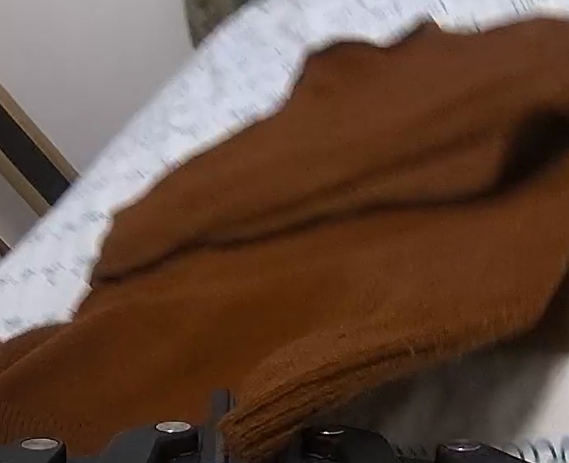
estimated depth of pixel 186,154 (metres):
0.62
estimated depth of pixel 360,74 (metres):
0.50
estimated depth of pixel 107,35 (metres):
1.42
estimated depth of pixel 88,140 (metres):
1.51
estimated depth of pixel 206,84 (metres):
0.78
